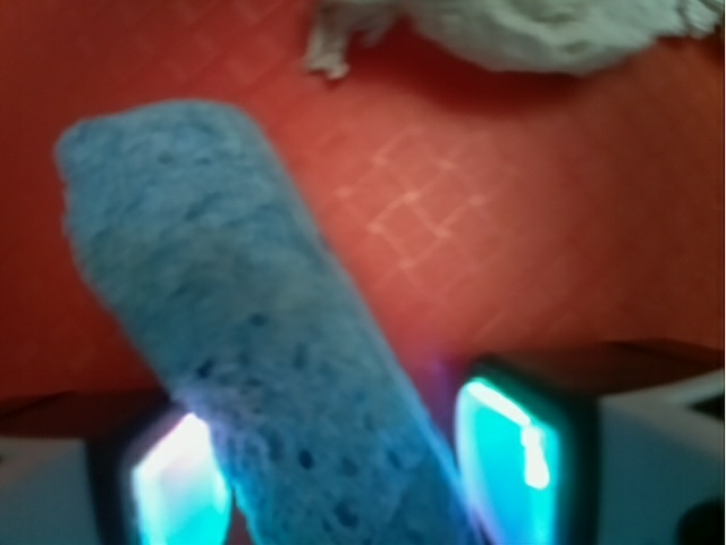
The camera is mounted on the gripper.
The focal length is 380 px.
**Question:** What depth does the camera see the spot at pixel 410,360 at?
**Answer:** The camera is 6.8 cm from the spot at pixel 410,360.

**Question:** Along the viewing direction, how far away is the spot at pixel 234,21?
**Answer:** The depth is 6.5 cm.

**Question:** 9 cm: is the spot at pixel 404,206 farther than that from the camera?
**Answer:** no

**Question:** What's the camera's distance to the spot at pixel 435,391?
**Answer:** Somewhere near 6.7 cm.

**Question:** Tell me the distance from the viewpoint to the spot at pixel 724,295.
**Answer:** Approximately 7.0 cm.

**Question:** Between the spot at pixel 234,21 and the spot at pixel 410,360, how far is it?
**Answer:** Looks like 7.0 cm.

